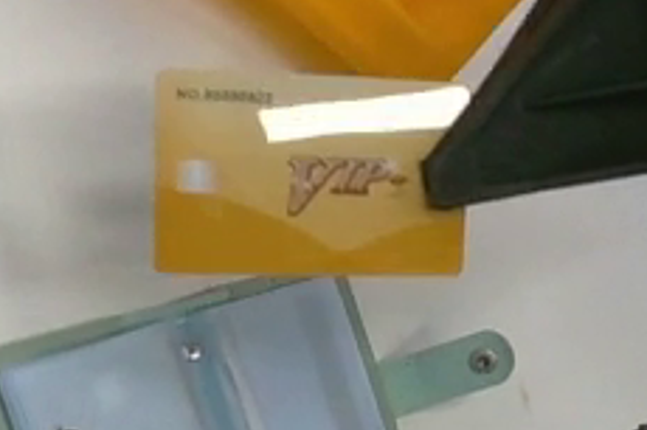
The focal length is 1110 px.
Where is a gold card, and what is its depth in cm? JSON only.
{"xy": [285, 170], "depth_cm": 29.5}
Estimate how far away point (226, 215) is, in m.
0.293
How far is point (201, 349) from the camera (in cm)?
34.6
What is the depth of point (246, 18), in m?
0.415
